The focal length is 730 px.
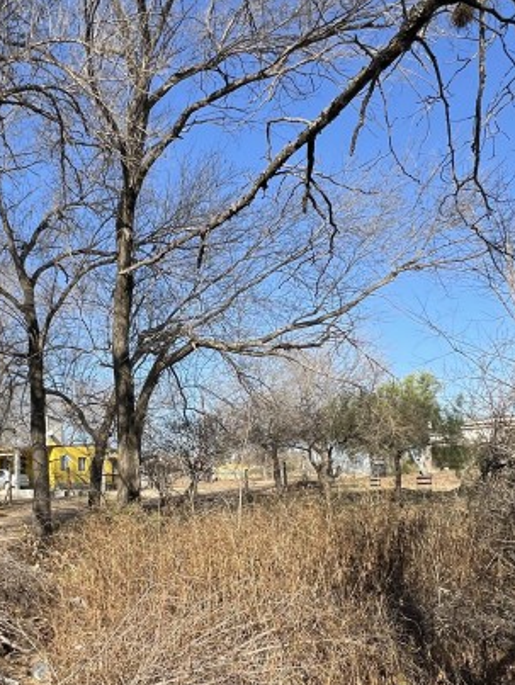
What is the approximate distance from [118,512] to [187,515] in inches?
40.3

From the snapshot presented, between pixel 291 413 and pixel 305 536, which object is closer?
pixel 305 536

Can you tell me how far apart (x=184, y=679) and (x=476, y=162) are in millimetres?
3148

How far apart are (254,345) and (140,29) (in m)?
8.55

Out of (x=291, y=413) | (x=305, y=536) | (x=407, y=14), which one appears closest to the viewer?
(x=407, y=14)

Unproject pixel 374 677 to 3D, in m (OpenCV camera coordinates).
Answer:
(0.67, 1.97, 4.16)

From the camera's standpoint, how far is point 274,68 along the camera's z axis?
17.1 feet

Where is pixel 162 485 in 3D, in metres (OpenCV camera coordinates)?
(-2.39, 3.57, 17.56)

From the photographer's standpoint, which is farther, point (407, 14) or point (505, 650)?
point (505, 650)

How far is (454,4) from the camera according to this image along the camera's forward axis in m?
3.68

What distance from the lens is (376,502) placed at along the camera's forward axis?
1024cm

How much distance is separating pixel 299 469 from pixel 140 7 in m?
35.9

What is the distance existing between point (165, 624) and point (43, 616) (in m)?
1.48

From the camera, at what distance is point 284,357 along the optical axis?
44.1 ft

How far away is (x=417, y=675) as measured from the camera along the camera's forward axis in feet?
14.5

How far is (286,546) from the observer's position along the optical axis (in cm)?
669

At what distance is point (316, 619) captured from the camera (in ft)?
16.4

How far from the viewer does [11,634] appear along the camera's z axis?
17.3ft

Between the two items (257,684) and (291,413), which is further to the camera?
(291,413)

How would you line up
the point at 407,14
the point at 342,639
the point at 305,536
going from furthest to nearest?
the point at 305,536 > the point at 342,639 > the point at 407,14

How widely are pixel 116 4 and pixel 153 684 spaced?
159 inches

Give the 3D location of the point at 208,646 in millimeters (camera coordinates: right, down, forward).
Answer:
(-309, 1890, 4315)

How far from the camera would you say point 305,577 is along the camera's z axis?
19.7 feet
